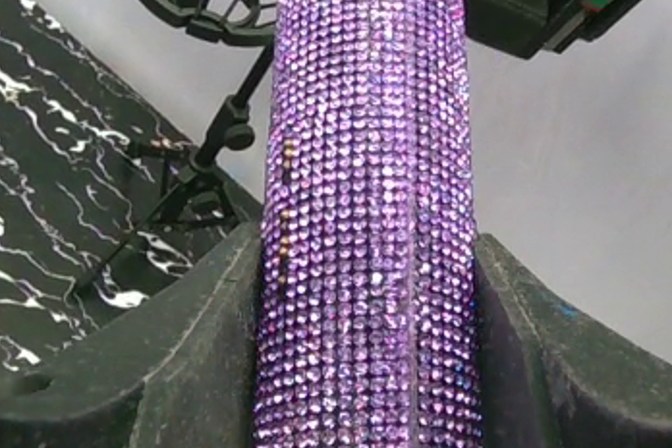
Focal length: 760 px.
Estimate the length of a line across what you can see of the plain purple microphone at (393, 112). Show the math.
Actual size ≈ 3.5 cm
Endpoints: (273, 112), (468, 112)
Apparent size = 468 - 273 = 195 px
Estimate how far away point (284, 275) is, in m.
0.12
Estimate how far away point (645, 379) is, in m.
0.08
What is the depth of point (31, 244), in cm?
56.6
